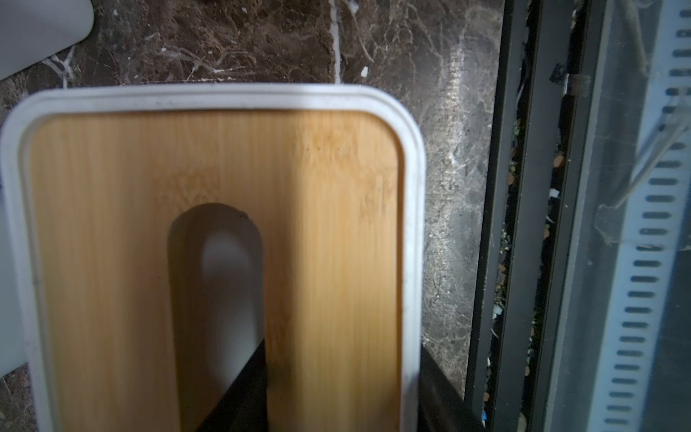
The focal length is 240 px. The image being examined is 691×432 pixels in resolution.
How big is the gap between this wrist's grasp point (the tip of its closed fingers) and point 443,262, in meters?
0.124

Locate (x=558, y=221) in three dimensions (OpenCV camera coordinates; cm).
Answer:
(16.1, 0.9, 17.8)

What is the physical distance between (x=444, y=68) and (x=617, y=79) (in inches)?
4.37

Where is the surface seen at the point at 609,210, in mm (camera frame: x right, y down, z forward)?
(191, 1, 171)

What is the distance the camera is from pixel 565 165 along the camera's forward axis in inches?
6.80

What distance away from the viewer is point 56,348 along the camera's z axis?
8.0 centimetres

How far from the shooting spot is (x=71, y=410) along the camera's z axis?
0.271 feet

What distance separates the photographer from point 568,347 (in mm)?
187

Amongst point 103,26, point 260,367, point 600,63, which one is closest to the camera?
point 260,367

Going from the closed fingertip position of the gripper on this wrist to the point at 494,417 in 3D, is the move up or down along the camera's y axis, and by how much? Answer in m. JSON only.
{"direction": "down", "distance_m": 0.110}

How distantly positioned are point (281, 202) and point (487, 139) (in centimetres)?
16.9

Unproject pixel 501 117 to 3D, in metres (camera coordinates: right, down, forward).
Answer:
(0.115, -0.062, 0.173)

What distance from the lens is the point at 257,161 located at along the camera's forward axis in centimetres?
6.7

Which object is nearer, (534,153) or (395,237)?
(395,237)

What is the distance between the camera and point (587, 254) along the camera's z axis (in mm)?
176

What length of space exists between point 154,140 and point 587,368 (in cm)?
30.1

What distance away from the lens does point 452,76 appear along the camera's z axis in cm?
17.2

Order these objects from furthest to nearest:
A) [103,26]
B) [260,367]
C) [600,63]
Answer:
[103,26] > [600,63] > [260,367]

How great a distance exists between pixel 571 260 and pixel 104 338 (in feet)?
0.875

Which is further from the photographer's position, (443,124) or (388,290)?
(443,124)

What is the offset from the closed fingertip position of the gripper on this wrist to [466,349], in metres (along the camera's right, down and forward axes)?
(0.103, 0.055, 0.100)

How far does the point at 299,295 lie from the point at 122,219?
57mm

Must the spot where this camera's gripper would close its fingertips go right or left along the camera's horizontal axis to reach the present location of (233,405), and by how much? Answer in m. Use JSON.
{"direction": "left", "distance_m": 0.023}

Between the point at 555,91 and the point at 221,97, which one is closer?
the point at 221,97

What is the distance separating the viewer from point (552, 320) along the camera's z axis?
187mm

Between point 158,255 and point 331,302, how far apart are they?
5.5cm

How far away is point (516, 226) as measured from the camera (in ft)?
0.594
